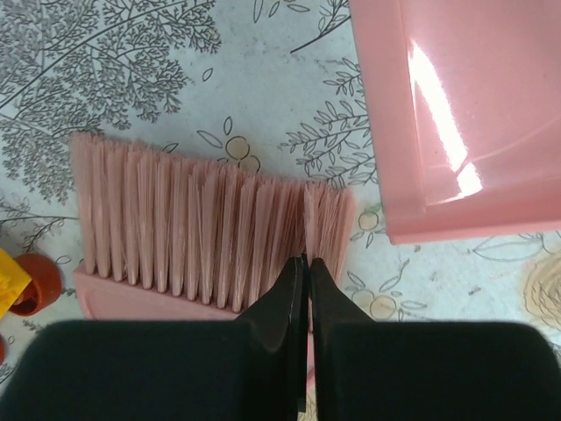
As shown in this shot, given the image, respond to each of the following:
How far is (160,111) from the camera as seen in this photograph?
0.149 m

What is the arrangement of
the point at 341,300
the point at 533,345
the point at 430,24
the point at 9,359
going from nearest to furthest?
the point at 533,345 → the point at 341,300 → the point at 430,24 → the point at 9,359

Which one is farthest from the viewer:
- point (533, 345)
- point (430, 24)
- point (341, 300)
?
point (430, 24)

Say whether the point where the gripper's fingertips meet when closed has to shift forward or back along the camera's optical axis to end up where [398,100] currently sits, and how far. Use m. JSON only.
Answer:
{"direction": "back", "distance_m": 0.019}

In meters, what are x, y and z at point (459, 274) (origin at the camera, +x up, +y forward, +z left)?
(-0.027, 0.149, -0.074)

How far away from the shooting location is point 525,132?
0.124m

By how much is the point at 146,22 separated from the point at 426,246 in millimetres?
134

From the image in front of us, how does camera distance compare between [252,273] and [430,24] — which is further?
[252,273]

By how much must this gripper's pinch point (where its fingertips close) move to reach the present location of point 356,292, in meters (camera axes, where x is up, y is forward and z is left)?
(-0.015, 0.012, -0.022)

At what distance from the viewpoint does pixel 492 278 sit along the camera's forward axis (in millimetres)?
146

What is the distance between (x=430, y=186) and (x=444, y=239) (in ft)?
0.073

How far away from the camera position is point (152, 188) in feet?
0.512

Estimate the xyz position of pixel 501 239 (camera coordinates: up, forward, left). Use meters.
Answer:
(-0.011, 0.140, -0.087)

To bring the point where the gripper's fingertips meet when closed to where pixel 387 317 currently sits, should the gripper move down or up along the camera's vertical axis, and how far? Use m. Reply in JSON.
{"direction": "down", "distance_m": 0.027}

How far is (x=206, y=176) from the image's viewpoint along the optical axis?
0.494 feet

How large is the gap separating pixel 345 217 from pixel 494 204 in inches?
2.22

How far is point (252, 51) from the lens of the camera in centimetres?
13.4

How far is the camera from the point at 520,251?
0.140 m

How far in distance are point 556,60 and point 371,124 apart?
0.063m

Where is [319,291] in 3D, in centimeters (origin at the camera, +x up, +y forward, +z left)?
(-2.2, 10.1, -1.1)

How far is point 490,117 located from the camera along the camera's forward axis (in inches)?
4.93

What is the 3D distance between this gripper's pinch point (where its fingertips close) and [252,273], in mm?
24

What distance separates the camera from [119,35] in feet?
0.464

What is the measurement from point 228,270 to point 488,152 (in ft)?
0.364

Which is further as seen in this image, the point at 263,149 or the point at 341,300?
the point at 263,149

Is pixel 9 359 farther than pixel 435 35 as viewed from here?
Yes
